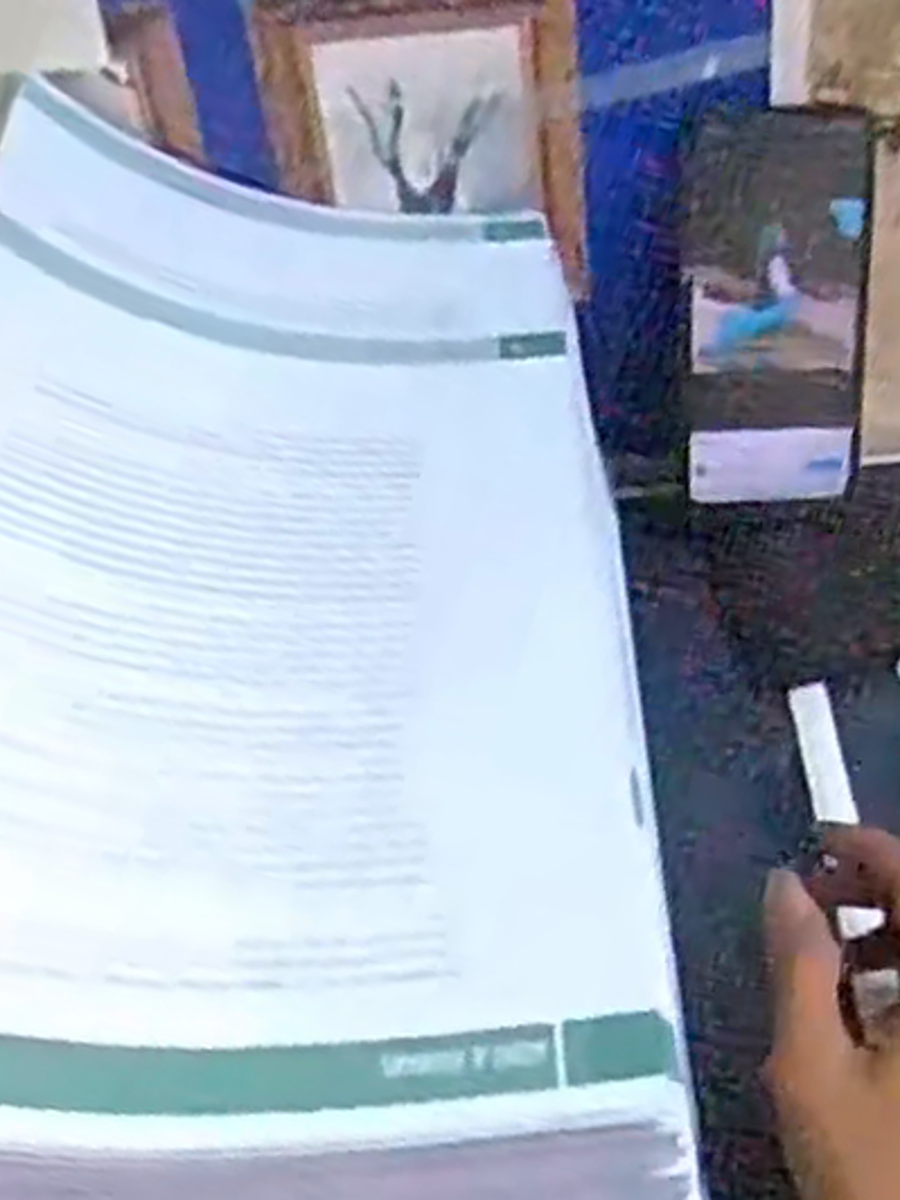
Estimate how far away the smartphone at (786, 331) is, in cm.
62.6
